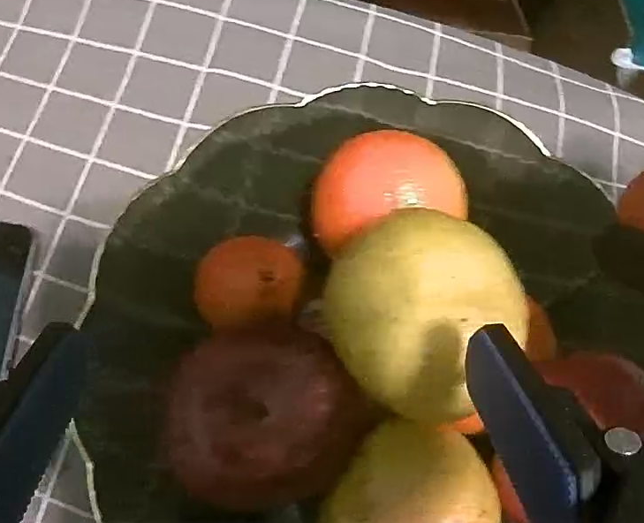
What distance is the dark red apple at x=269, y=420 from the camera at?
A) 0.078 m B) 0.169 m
B
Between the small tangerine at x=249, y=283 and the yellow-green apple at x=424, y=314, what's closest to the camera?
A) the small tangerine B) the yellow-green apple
B
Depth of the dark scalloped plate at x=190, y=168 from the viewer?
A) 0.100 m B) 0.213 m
B
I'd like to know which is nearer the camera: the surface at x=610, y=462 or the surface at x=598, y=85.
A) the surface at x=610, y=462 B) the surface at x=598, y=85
A
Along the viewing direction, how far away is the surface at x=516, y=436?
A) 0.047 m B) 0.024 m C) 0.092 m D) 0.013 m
C
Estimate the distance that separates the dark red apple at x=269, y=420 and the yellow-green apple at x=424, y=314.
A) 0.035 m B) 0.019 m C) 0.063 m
C
